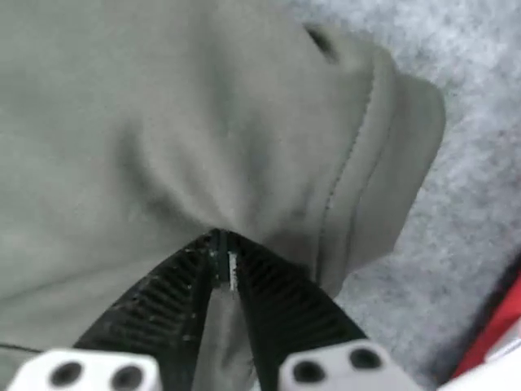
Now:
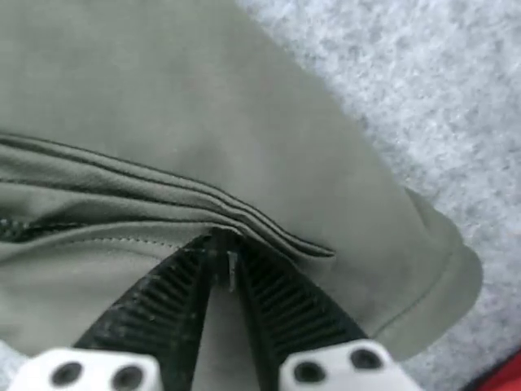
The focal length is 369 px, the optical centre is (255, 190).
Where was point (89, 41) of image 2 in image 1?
out of view
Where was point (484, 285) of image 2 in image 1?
[473, 143]
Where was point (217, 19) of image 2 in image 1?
out of view
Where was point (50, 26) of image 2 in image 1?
out of view
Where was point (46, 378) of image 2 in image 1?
on the gripper
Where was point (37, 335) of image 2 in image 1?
[11, 323]
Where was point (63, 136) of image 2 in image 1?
out of view
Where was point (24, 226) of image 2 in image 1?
out of view
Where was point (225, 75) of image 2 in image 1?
out of view
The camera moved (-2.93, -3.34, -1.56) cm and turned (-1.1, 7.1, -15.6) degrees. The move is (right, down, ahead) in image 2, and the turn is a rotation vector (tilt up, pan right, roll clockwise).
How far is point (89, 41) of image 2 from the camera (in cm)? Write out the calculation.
Same point in image 1: out of view, so can't triangulate
Depth by eye ~ 9.2 cm
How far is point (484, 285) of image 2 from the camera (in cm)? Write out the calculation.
Same point in image 1: (473, 143)
Lens distortion: small
Without the rotation = (473, 143) rotated by (1.1, -7.1, 15.6) degrees = (421, 190)
Shift in y = 190 - 285 = -95 px
Pixels from centre = 190 - 190 = 0 px
Depth = (focal length * move down - pixels from centre * move ahead) / shift = (369 * (-3.34) - 0 * (-1.56)) / (-95) = (-1232.46 - 0) / (-95) = -1232.46 / (-95) = 13.0 cm
